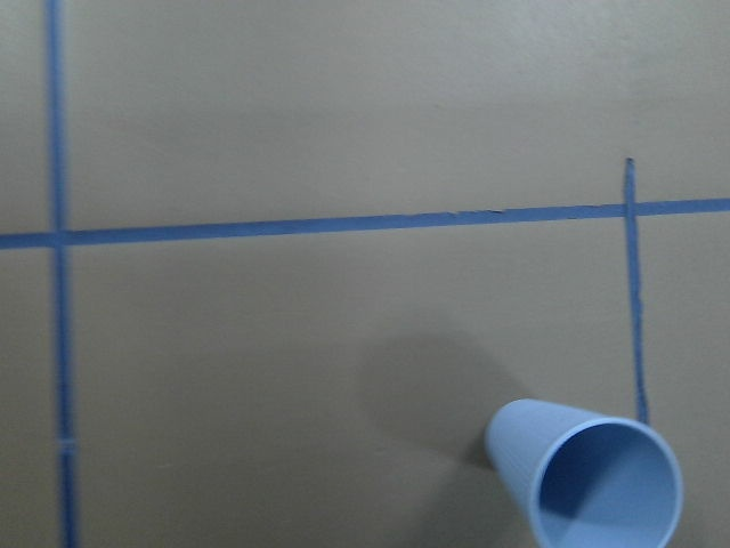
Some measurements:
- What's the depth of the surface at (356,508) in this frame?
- 36.5 cm
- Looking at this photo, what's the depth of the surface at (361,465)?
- 36.7 cm
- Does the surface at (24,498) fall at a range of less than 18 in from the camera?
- yes
